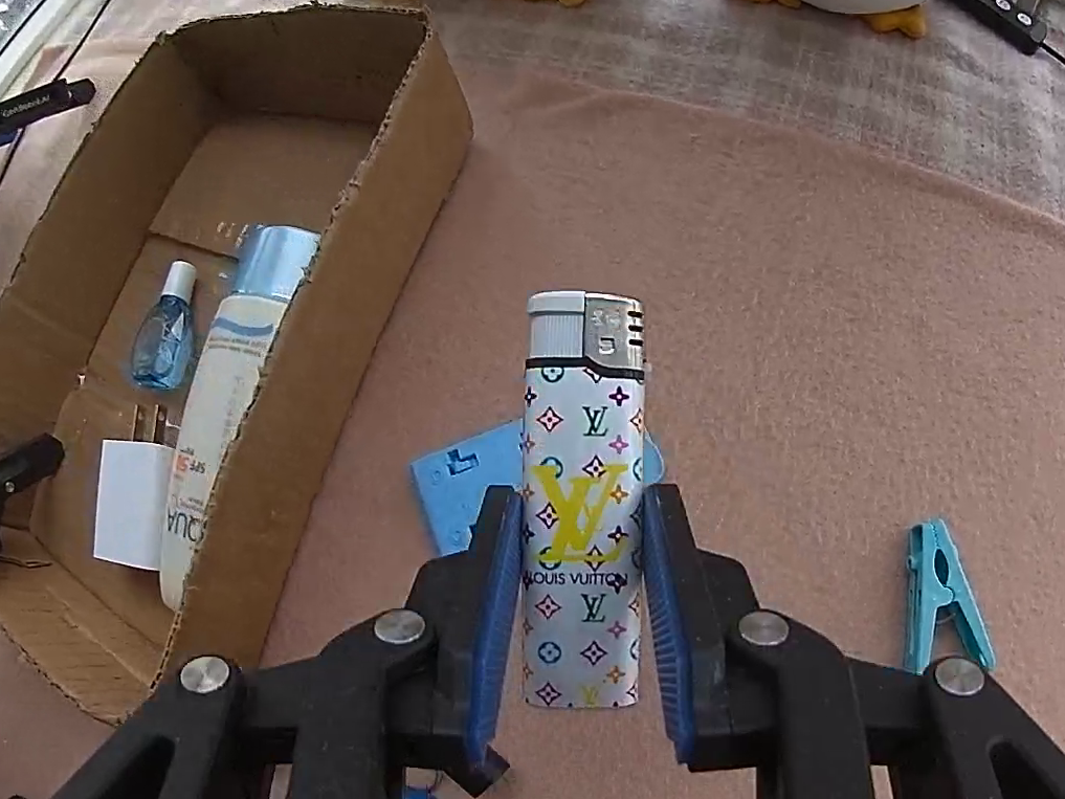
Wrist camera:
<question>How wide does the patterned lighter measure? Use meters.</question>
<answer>0.022 m</answer>
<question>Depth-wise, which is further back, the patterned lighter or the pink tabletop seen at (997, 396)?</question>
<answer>the pink tabletop</answer>
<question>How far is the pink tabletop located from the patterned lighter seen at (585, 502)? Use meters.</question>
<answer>0.168 m</answer>
